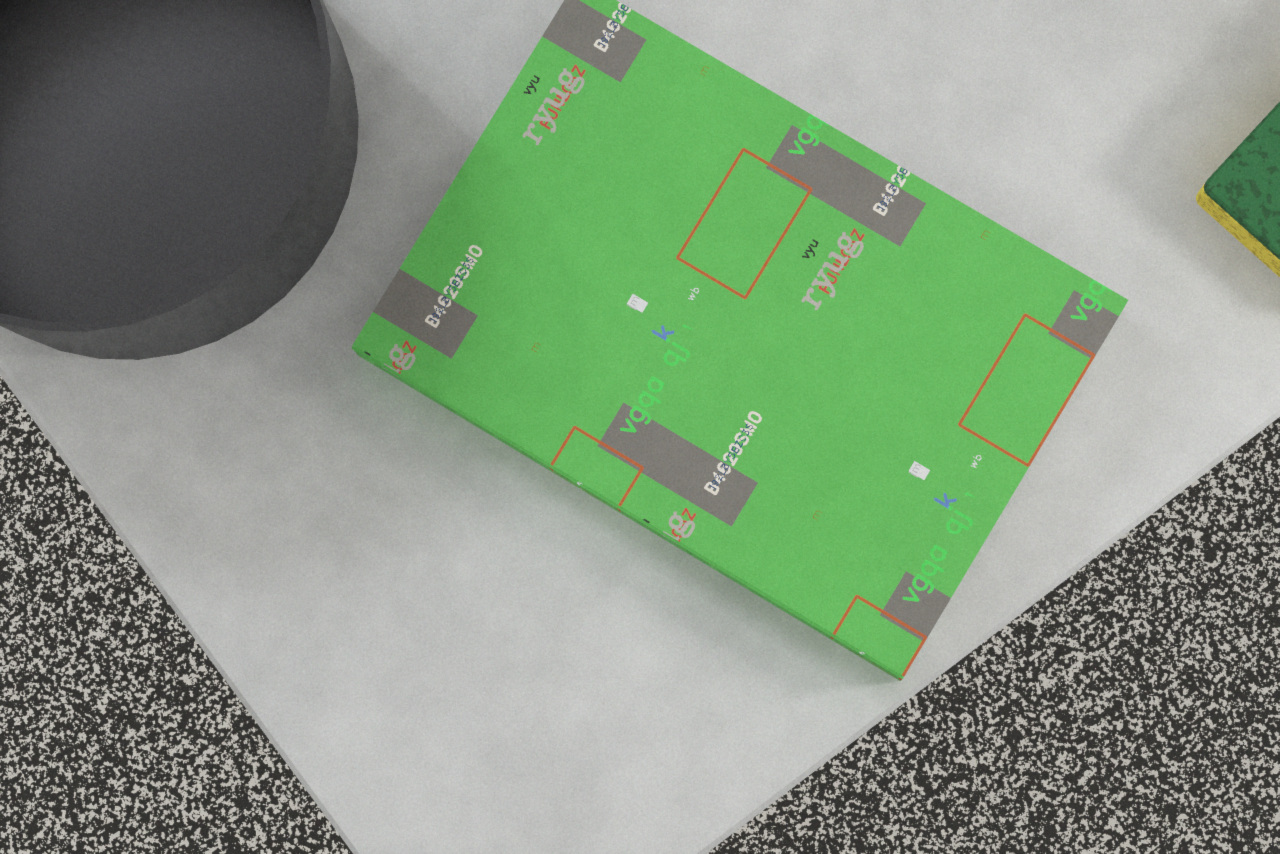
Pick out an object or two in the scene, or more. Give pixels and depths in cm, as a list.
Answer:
- book (740, 328): 116.0 cm

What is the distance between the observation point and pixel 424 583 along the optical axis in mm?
1179

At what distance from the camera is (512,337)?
1163mm

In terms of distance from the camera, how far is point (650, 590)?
1176 mm

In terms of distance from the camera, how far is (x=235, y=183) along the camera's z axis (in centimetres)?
119.3

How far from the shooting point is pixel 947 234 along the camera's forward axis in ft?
3.807

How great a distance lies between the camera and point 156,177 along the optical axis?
1.194 metres

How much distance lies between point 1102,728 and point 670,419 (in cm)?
80.1

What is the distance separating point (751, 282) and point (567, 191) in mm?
72

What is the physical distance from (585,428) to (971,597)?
14.8 centimetres

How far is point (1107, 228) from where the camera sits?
118.3 centimetres

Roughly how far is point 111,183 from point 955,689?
2.732 ft

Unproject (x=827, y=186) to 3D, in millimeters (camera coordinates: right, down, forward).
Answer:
(65, -83, 1164)

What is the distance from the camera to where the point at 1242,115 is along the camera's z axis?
118.5cm

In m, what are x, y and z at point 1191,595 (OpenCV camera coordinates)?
(0.313, 0.096, 1.904)
